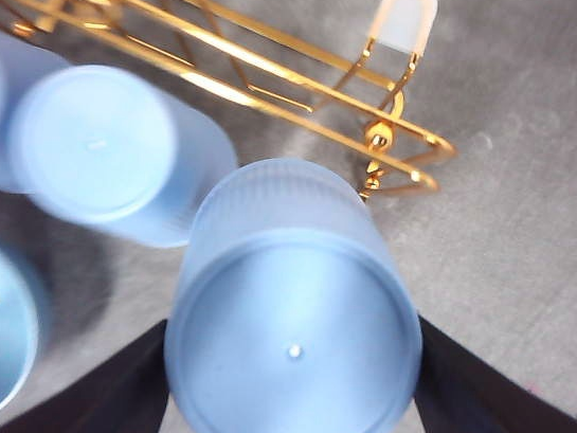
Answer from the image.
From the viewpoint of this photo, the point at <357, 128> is 0.311 meters away.
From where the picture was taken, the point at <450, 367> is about 0.093 meters away.
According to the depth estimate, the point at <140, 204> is 0.170 meters from the camera.
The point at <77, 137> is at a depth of 0.169 meters.
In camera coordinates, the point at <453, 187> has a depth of 0.312 meters.
